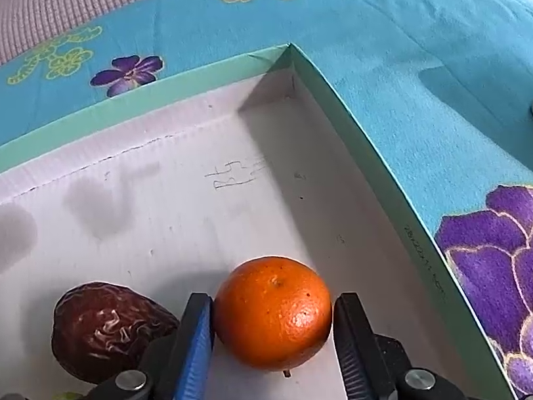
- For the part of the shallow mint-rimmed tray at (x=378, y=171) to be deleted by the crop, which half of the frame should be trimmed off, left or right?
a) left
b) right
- b) right
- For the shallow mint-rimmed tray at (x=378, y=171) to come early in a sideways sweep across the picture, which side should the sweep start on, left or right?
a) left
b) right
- b) right
